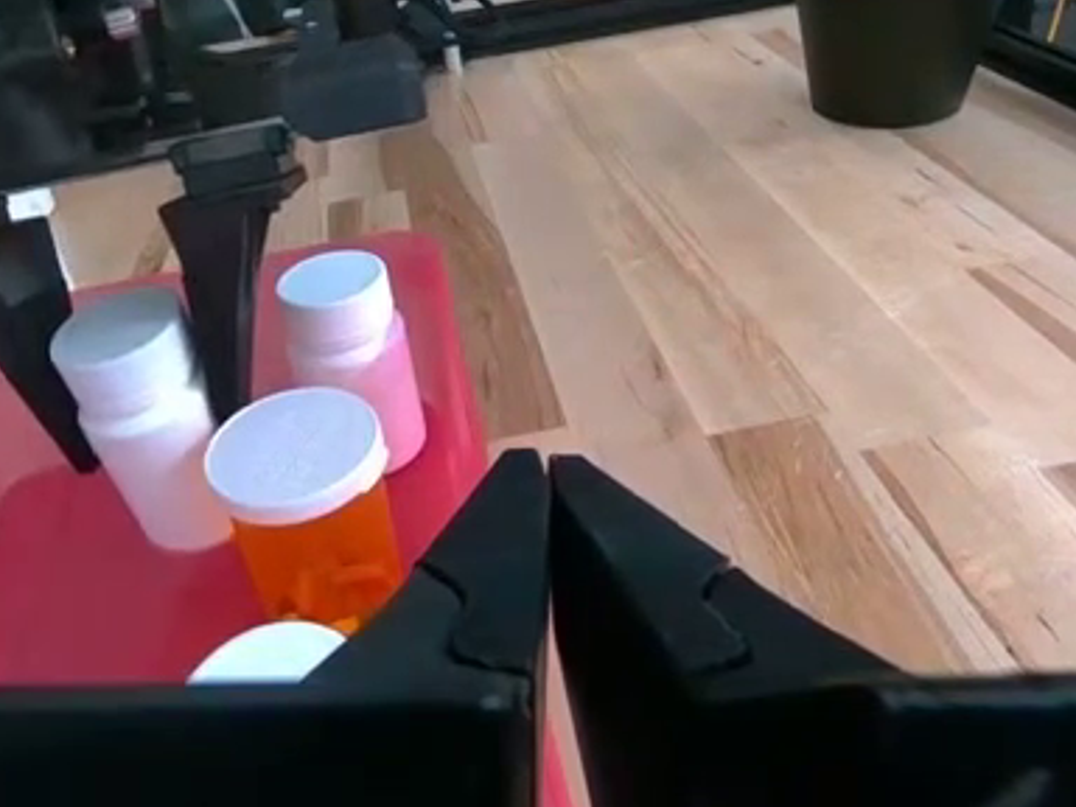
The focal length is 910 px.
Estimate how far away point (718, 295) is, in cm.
38.7
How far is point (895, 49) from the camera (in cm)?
47.6
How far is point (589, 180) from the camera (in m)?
0.505
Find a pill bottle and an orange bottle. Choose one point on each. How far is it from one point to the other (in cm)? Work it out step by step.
Pill bottle: pixel (121, 346), depth ≈ 23.2 cm
Orange bottle: pixel (295, 455), depth ≈ 22.8 cm
Gap across the image ≈ 5.3 cm
Depth gap = 23.2 − 22.8 = 0.4 cm
Total distance = √(gap across the image² + depth gap²) = √(5.3² + 0.4²) = 5.3 cm
